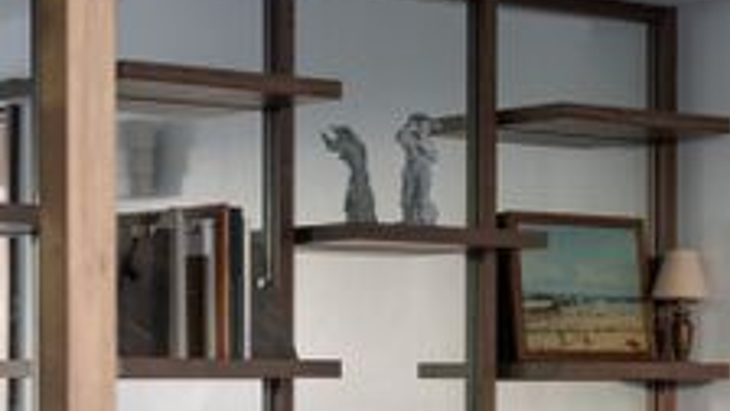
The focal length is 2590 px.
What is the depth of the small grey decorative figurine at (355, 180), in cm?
644.5
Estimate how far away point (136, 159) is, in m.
6.223
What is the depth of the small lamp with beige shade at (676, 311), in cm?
702.0
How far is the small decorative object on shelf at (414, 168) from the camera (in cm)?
655.9
